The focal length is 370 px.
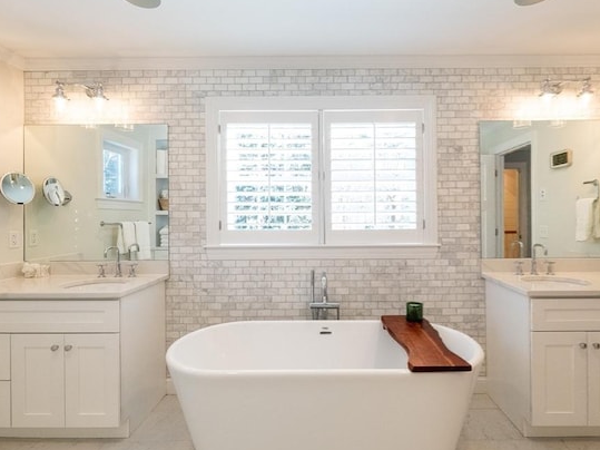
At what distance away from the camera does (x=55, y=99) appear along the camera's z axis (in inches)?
115

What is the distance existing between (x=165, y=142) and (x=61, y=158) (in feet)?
2.63

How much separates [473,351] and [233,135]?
85.8 inches

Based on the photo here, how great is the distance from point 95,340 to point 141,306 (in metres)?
0.35

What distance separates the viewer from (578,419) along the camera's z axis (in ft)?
6.79

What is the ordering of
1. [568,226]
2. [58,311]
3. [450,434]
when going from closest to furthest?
[450,434] < [58,311] < [568,226]

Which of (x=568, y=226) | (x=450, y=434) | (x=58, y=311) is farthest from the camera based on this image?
(x=568, y=226)

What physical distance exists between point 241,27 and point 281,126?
0.70 m

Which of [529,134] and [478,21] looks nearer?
[478,21]

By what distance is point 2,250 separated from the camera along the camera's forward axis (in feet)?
8.87

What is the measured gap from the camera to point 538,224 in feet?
8.95

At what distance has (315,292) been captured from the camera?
2765 millimetres

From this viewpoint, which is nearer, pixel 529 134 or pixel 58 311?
pixel 58 311

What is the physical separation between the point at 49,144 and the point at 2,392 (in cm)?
175

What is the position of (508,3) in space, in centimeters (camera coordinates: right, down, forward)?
(120, -126, 209)

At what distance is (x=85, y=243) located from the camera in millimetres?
2902

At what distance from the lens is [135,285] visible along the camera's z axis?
2.43 m

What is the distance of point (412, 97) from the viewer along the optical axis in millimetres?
2766

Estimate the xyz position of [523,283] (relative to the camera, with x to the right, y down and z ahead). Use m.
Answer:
(1.46, 0.38, 2.32)

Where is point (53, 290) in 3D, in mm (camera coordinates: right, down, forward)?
(-1511, 404, 2338)

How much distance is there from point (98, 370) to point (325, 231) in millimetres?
1712

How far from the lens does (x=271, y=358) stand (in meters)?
2.57
